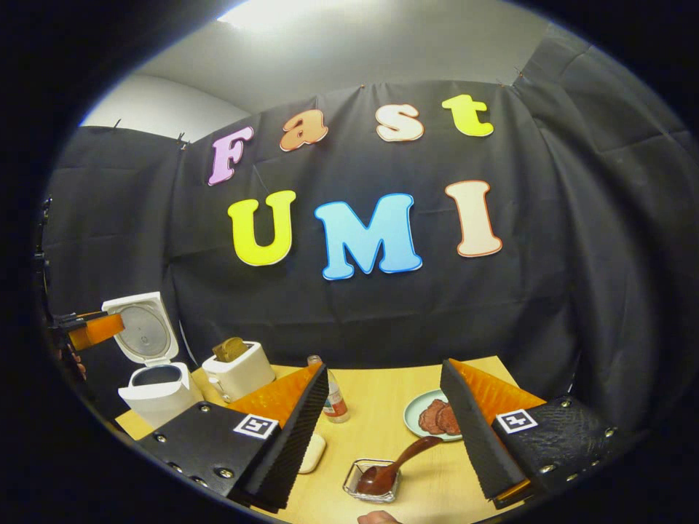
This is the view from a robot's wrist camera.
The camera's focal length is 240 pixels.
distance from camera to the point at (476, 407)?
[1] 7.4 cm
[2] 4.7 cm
[1] 7.4 cm
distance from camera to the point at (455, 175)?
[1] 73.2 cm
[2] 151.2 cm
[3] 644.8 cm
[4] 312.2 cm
[1] 73.2 cm
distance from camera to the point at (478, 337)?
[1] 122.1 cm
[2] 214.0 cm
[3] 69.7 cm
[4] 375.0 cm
[3] 69.7 cm
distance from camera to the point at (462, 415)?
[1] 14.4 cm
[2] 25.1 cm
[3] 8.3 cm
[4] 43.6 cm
[3] 8.3 cm
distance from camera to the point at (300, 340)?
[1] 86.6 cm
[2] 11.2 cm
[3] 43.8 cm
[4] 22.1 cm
[1] 86.6 cm
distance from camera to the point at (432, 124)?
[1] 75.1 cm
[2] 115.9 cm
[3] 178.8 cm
[1] 75.1 cm
